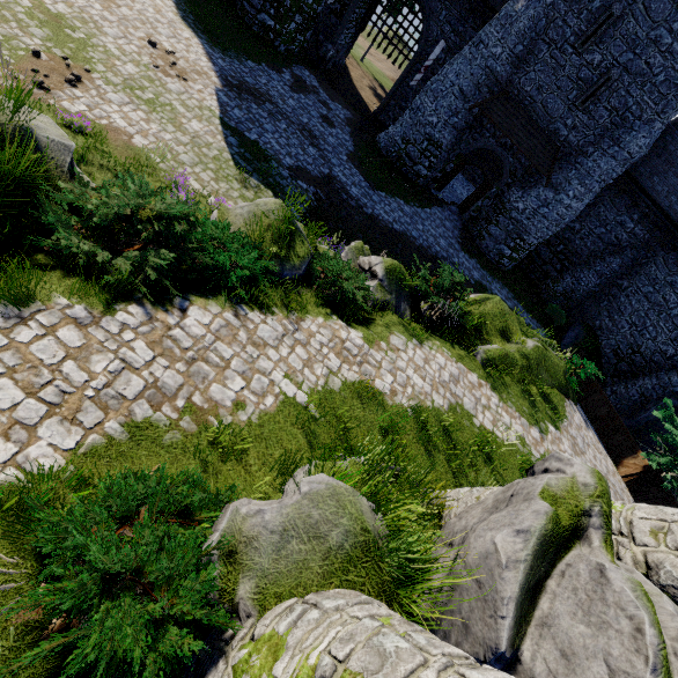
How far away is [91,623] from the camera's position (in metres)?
3.16

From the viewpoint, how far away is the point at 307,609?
3.72m

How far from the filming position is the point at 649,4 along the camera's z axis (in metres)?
16.3

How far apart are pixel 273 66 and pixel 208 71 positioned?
6.45 metres

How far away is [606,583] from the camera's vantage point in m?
3.82

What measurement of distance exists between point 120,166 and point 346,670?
38.0ft

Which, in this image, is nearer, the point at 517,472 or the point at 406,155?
the point at 517,472

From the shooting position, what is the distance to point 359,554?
431 centimetres

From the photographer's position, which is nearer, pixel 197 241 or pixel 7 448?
pixel 7 448

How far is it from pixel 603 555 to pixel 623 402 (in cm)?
2114

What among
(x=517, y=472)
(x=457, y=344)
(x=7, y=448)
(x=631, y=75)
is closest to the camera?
(x=7, y=448)

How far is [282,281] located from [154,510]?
5.83 metres

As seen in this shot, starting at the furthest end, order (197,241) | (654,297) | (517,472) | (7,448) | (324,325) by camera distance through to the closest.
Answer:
(654,297), (517,472), (324,325), (197,241), (7,448)

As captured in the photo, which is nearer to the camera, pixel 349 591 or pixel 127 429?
pixel 349 591

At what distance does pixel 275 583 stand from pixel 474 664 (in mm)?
2014

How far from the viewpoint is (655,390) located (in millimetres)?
20215

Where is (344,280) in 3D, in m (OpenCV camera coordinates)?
(0.13, -1.51, 9.41)

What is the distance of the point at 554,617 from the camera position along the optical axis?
394 centimetres

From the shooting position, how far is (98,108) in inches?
424

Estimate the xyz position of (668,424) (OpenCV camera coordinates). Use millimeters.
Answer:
(13341, 3411, 15312)

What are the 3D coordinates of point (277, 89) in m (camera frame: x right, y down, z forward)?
(-3.24, -13.05, 18.86)

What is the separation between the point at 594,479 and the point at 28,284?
7.56 meters

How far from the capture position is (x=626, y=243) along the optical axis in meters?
23.5
